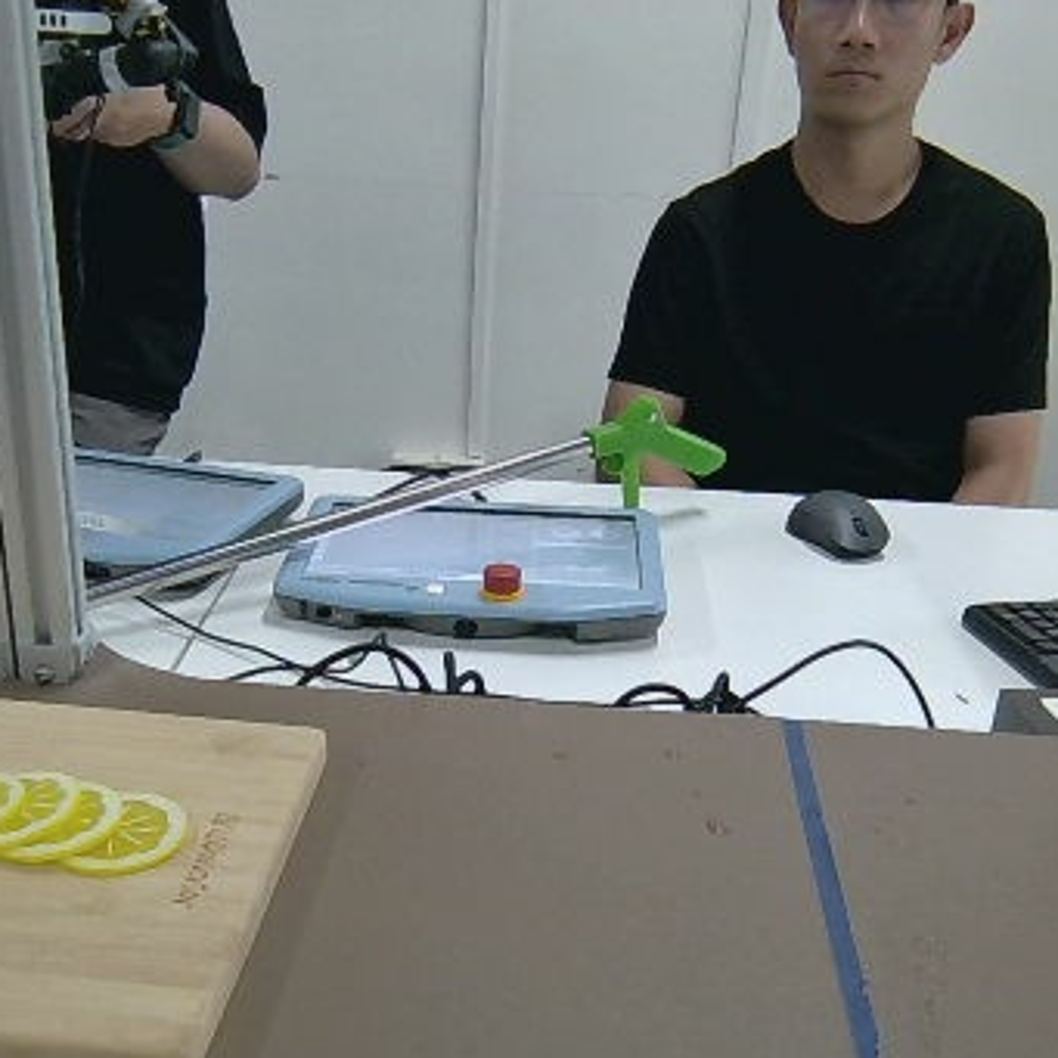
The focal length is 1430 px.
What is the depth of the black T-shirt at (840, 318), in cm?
159.0
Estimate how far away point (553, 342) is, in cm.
256.8
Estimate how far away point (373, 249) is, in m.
2.511
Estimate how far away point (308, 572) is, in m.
1.104
